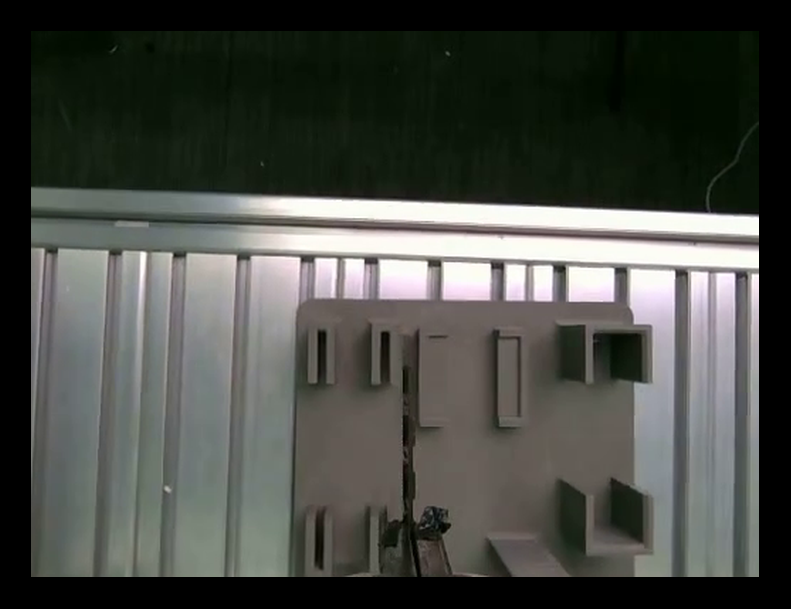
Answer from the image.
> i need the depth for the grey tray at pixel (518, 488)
34.3 centimetres
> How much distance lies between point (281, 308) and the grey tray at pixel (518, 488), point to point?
18.1 centimetres
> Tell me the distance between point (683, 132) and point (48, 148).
133.9 centimetres
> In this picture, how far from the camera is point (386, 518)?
32.7 centimetres
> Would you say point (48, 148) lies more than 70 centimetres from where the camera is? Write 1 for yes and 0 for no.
1
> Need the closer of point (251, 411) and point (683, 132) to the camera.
Point (251, 411)
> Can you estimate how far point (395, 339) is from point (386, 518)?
10.5 centimetres
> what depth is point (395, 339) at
31.9 centimetres
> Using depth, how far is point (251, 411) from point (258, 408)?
0.5 centimetres
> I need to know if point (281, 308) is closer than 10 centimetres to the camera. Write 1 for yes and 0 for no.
0
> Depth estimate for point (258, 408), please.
34.0 centimetres
